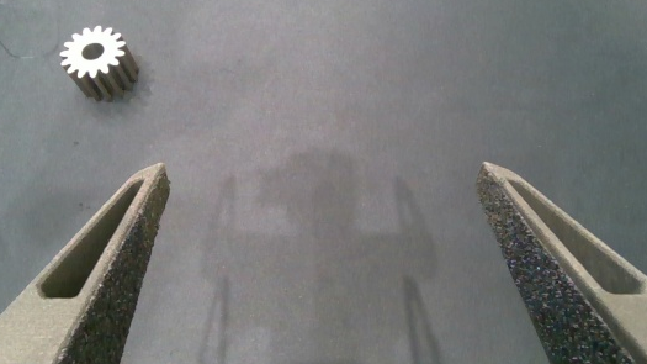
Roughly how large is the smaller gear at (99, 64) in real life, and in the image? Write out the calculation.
True span ~ 4.5 cm
Edges: (82, 32), (115, 95)
Span in the image = sqrt((115 - 82)**2 + (95 - 32)**2) = 71 px
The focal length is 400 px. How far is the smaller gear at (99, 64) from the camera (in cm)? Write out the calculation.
Distance from the camera = focal length * true span / span in the image = 400 * 4.5 / 71 = 25.4 cm
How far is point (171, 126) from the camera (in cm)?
26.3
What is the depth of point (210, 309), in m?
0.22
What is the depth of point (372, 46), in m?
0.28
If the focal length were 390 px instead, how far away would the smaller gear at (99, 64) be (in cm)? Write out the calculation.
Distance from the camera = focal length * true span / span in the image = 390 * 4.5 / 71 = 24.7 cm
